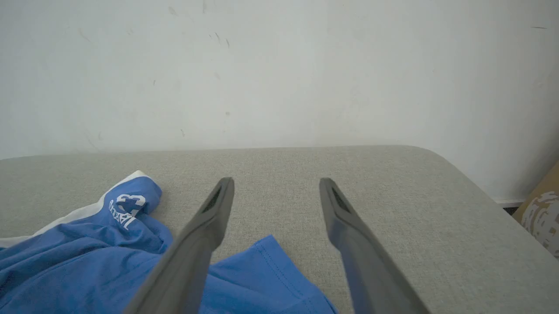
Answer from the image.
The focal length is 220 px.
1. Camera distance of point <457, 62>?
43.9 centimeters
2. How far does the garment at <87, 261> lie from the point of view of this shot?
18.7 centimeters
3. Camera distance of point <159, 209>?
29.1 centimeters
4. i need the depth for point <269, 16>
40.2 centimeters
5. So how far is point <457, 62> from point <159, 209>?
63.1 centimeters
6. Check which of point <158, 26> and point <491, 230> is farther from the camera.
Point <158, 26>
